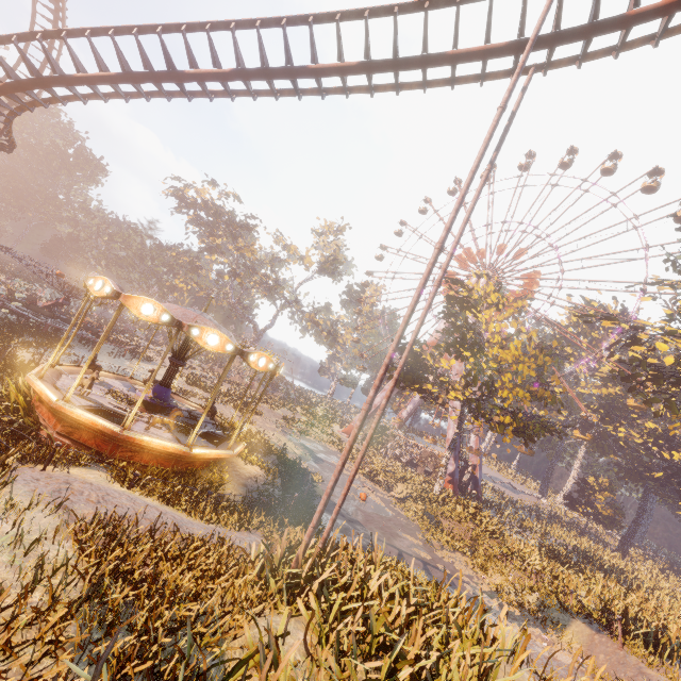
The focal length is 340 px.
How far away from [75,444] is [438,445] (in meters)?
76.5

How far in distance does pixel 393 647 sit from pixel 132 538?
16.0ft

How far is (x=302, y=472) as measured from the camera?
18.4m

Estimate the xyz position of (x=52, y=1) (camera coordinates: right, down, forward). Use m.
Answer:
(-22.66, -26.69, 26.81)

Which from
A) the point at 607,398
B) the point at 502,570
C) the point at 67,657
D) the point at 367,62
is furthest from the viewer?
the point at 607,398

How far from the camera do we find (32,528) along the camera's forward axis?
521cm

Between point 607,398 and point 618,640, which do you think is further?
point 607,398

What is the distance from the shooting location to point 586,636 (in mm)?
13156

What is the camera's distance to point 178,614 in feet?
15.6

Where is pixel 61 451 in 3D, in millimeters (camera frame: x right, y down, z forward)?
(-7812, 3110, 9523)

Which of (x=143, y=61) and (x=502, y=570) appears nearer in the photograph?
(x=143, y=61)

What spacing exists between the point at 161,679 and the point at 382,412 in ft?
21.3

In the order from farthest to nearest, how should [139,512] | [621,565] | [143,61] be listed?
[621,565]
[143,61]
[139,512]

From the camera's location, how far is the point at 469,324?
1198 inches

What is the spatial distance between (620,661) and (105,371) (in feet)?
75.6

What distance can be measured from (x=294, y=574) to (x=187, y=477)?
236 inches

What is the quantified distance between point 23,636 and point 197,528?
4.35 meters

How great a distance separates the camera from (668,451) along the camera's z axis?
41938 millimetres

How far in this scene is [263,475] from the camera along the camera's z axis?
13.0 meters

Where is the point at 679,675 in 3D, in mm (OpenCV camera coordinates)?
(11462, 11318, 11516)

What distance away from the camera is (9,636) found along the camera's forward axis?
11.3ft

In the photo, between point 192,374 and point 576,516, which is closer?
point 192,374

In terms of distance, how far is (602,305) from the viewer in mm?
59594
